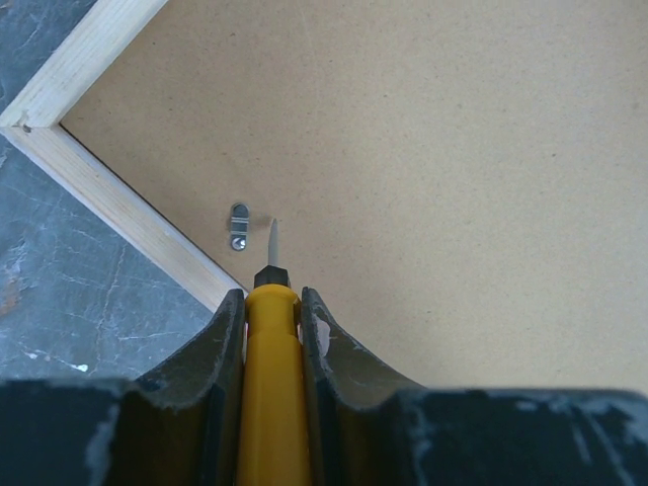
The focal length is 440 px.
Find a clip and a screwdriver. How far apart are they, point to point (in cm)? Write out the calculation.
Clip: pixel (239, 226), depth ≈ 20.1 cm
Screwdriver: pixel (273, 345), depth ≈ 9.6 cm
Offset in the image plane ≈ 3.5 cm
Depth offset = 20.1 − 9.6 = 10.5 cm
Straight-line distance = √(offset in the image plane² + depth offset²) = √(3.5² + 10.5²) = 11.1 cm
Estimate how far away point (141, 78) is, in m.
0.179
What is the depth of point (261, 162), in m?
0.193
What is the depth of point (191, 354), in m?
0.088
